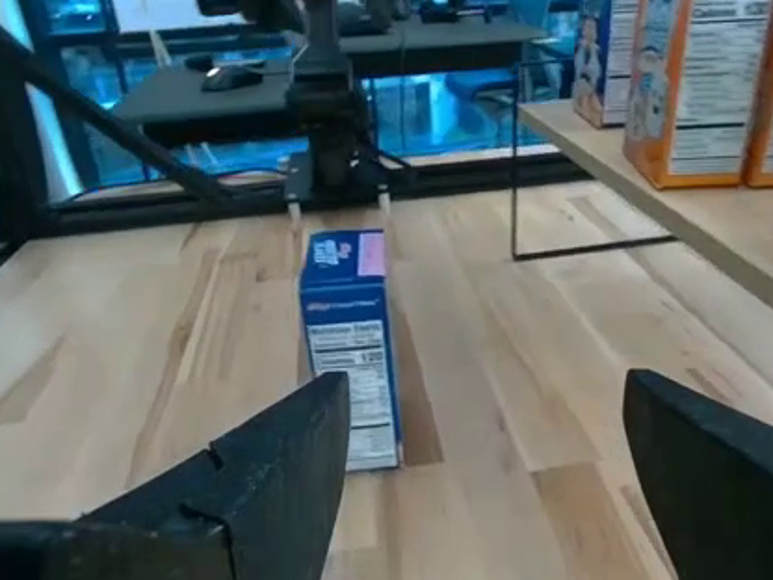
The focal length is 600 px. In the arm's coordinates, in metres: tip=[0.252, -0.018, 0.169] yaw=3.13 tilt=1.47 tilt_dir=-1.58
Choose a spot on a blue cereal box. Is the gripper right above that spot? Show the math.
Blue cereal box: pixel (597, 103)
Spot straight below the gripper: below the picture
Gap right in the picture: about 0.100 m
Gap up in the picture: about 0.350 m
Picture right, in the arm's axes = (cos(yaw), sin(yaw)) = (cos(3.13), sin(3.13)) = (-1.000, 0.012)
Picture up, in the arm's axes = (-sin(yaw), cos(yaw)) = (-0.012, -1.000)
Move = gap right * picture right + gap up * picture up = 0.100 * (-1.000, 0.012) + 0.350 * (-0.012, -1.000) = (-0.104, -0.349) m
Goal = tip + move = (0.252, -0.018) + (-0.104, -0.349) = (0.148, -0.367) m
Length of the move = sqrt((-0.104)^2 + (-0.349)^2) = 0.364 m
Lined up (within 0.02 m)? 0.364 >= 0.02, so no
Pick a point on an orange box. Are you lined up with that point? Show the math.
Orange box: pixel (699, 32)
Spot straight below the gripper: below the picture
Gap right in the picture: about 0.108 m
Gap up in the picture: about 0.202 m
Picture right, in the arm's axes = (cos(yaw), sin(yaw)) = (cos(3.13), sin(3.13)) = (-1.000, 0.012)
Picture up, in the arm's axes = (-sin(yaw), cos(yaw)) = (-0.012, -1.000)
Move = gap right * picture right + gap up * picture up = 0.108 * (-1.000, 0.012) + 0.202 * (-0.012, -1.000) = (-0.110, -0.201) m
Goal = tip + move = (0.252, -0.018) + (-0.110, -0.201) = (0.142, -0.219) m
Length of the move = sqrt((-0.110)^2 + (-0.201)^2) = 0.229 m
Lined up (within 0.02 m)? 0.229 >= 0.02, so no
